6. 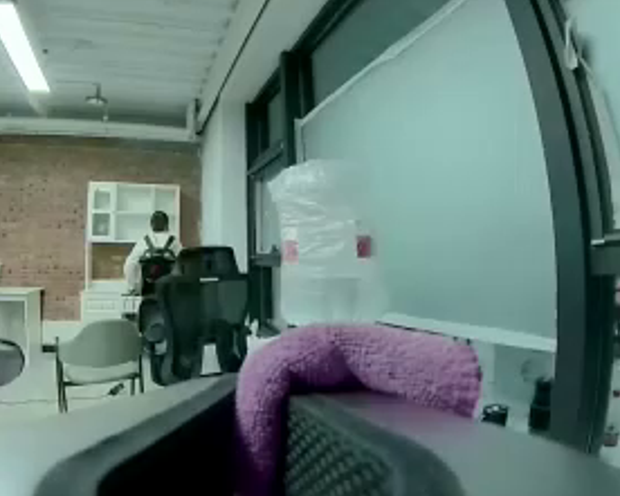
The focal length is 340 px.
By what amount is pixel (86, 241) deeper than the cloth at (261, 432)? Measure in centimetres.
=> about 312cm
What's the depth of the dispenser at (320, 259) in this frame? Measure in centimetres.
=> about 83cm
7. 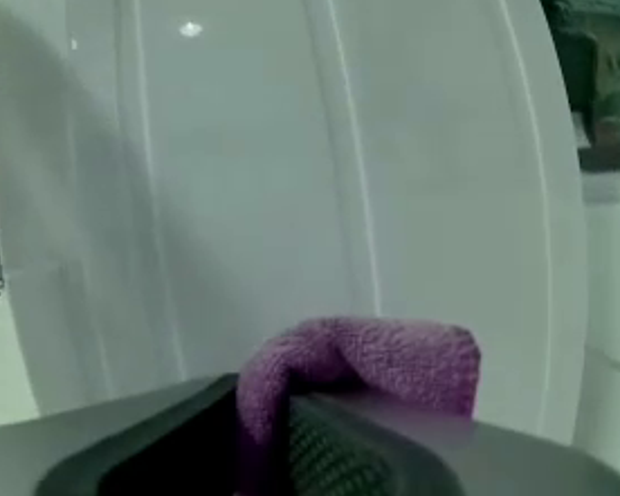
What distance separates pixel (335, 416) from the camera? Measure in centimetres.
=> about 8cm
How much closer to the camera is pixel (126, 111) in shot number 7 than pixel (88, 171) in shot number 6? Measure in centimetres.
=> 311cm
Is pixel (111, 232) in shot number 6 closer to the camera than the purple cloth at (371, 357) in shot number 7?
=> no
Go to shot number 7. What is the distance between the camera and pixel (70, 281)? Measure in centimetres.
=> about 12cm
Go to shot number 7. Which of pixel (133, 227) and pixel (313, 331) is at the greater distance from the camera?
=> pixel (133, 227)
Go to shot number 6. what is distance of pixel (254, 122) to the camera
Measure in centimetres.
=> about 305cm
